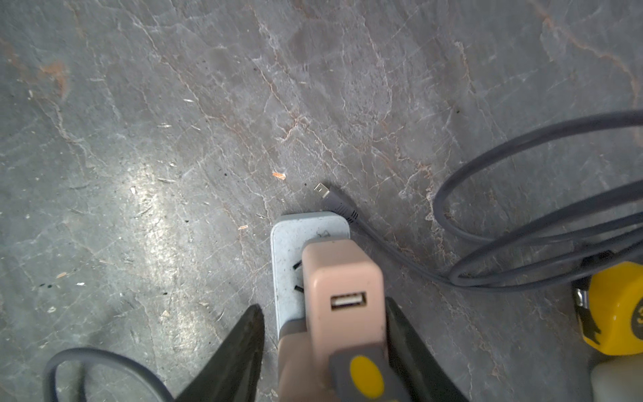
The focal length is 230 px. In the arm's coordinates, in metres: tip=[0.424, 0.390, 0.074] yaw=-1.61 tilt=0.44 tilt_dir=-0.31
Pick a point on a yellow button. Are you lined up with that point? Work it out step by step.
Yellow button: at (367, 377)
Where the gripper would land: (318, 323)
Error right in the image ≈ 0.013 m
Error up in the image ≈ -0.001 m
Image right, in the arm's axes = (cos(yaw), sin(yaw)) = (cos(-1.61), sin(-1.61)) = (-0.039, -0.999)
Image up, in the arm's axes = (-sin(yaw), cos(yaw)) = (0.999, -0.039)
Move = error right * image right + error up * image up = 0.013 * (-0.039, -0.999) + (-0.001) * (0.999, -0.039) = (-0.002, -0.013) m
New position = tip + move = (0.424, 0.390) + (-0.002, -0.013) = (0.422, 0.377) m
Distance to move = sqrt((-0.002)^2 + (-0.013)^2) = 0.013 m
Lined up (within 0.02 m)? 0.013 < 0.02, so yes
